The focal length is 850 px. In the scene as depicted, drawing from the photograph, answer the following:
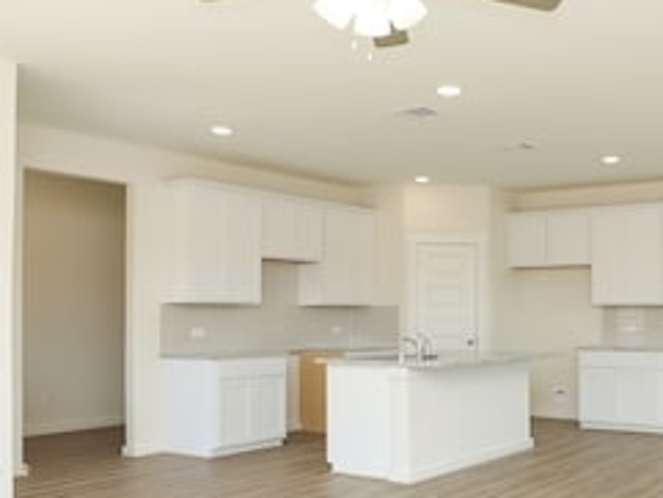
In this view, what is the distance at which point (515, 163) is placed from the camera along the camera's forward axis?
775 centimetres

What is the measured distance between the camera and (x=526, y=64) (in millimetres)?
4758

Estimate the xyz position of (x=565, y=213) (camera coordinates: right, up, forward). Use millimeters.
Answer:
(2515, 389, 8884)

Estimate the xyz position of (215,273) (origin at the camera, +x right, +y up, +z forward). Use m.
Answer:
(-0.95, -0.23, 7.75)

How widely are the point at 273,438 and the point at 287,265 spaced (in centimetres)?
193

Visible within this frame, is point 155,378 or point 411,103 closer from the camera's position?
point 411,103

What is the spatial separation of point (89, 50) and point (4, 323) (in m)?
1.59

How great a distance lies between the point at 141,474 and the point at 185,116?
2664 millimetres

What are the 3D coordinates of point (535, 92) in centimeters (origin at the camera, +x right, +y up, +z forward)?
(129, 99, 531)

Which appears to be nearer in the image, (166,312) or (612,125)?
(612,125)

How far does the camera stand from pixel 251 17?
4.31 meters

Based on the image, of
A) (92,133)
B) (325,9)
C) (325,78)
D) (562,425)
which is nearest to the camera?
(325,9)

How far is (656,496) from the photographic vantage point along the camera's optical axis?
204 inches

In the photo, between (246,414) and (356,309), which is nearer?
(246,414)

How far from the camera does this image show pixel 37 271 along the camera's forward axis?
924cm

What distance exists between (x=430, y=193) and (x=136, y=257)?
3242 millimetres

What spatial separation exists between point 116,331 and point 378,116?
15.8 feet

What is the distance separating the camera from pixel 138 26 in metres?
4.54

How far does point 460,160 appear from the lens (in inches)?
305

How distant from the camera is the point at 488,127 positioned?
6.37 m

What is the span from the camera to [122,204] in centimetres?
994

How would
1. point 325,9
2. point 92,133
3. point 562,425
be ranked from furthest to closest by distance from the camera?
point 562,425 → point 92,133 → point 325,9

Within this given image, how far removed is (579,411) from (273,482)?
3916 millimetres
